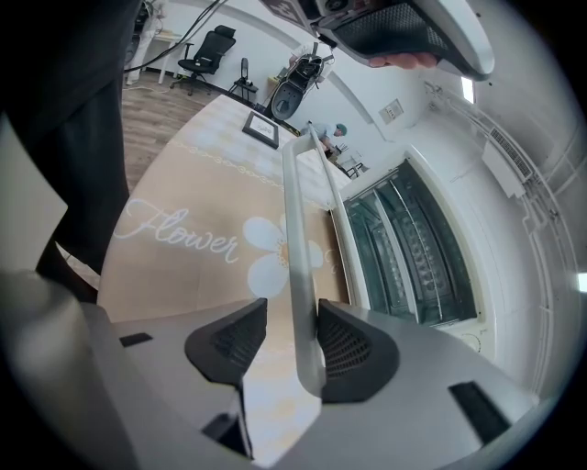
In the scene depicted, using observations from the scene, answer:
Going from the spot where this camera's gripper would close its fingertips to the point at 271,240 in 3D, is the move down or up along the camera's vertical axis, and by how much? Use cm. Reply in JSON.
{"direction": "up", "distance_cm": 4.1}

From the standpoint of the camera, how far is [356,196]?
336 mm

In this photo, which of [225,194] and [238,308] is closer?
[238,308]

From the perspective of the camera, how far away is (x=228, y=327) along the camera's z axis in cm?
6.3

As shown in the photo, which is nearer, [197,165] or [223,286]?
[223,286]

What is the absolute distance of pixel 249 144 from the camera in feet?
1.005

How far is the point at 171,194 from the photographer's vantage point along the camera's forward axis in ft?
0.502

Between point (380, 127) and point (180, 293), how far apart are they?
4083 millimetres

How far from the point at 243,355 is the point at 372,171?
1.255 feet

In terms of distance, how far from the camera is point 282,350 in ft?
0.533

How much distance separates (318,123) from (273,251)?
3321 mm

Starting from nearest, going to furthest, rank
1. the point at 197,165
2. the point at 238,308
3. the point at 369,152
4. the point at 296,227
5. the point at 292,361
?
the point at 238,308 < the point at 296,227 < the point at 292,361 < the point at 197,165 < the point at 369,152

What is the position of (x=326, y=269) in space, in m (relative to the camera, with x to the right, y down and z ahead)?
(0.071, 0.080, 0.295)

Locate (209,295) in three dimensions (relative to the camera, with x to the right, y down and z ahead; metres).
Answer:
(-0.099, 0.073, 0.141)

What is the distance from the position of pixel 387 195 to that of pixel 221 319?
0.418 meters

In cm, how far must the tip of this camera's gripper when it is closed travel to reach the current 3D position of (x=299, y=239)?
5.0

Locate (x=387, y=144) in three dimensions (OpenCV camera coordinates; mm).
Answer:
(2349, -2220, 2734)

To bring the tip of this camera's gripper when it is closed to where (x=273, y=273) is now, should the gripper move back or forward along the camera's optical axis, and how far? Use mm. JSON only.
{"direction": "forward", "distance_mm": 104}

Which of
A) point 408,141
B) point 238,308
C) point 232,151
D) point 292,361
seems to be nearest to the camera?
point 238,308

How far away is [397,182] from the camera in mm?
281

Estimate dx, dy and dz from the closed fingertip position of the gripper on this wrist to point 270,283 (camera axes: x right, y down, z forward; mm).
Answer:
(-28, 22, 92)

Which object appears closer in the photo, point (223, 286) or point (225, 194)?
point (223, 286)

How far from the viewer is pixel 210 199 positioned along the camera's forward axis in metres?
0.190

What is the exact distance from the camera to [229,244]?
7.24 inches

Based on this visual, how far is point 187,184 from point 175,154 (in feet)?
0.230

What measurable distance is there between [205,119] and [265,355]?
0.476 meters

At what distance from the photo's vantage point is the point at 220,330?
0.186ft
